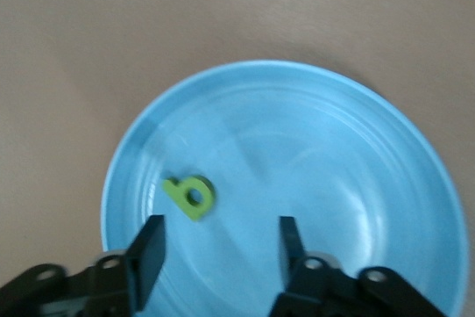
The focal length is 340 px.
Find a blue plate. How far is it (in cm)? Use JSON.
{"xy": [290, 139], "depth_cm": 20.0}
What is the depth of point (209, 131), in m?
0.207
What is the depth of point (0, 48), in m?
0.243
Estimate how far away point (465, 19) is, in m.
0.178
